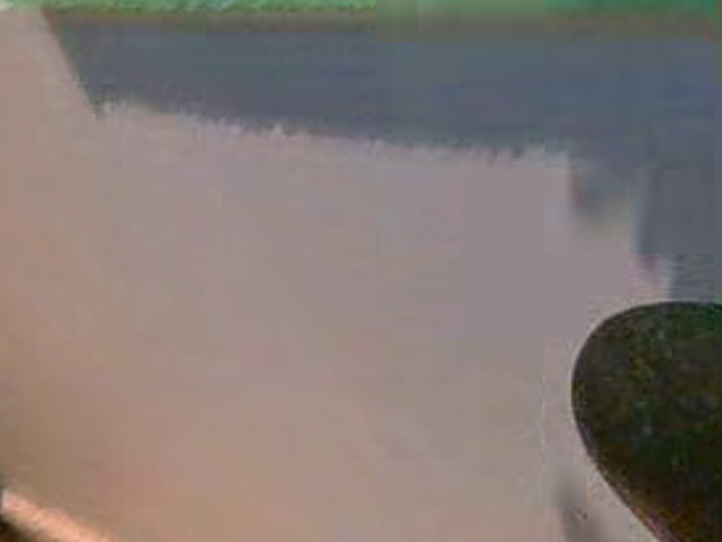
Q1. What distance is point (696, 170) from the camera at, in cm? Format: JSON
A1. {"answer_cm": 26.9}

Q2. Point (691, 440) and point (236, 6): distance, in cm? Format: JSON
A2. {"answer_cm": 23.0}

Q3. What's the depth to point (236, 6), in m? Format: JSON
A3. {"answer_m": 0.293}

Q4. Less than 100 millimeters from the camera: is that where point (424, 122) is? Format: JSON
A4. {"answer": false}

